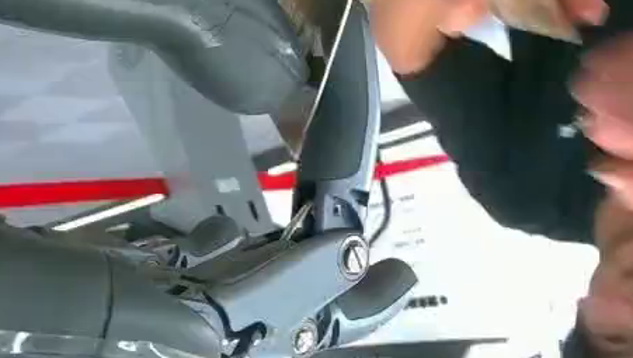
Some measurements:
Estimate how far from the lens the point at 501,282 is. Use meters. Just the number. -> 5.07
Say the depth of the point at 185,208. Use meters. Just the number. -> 1.27
Does the point at 472,296 or the point at 156,214 sit farther from the camera? -> point at 472,296
Depth to the point at 205,201, please. Use meters. Just the number. -> 1.26
Measure the straight-line distance from the point at 501,282 to the point at 185,208. Use meters. Just the number. -> 4.26
Can you measure the point at 205,201 to the point at 156,214 (meters)? Just the number. -> 0.13
From the camera, how far is the point at 441,351 (meters)? Just the number. -> 5.37
For this image, determine the depth of the point at 472,306. Use meters. Just the number. -> 5.20
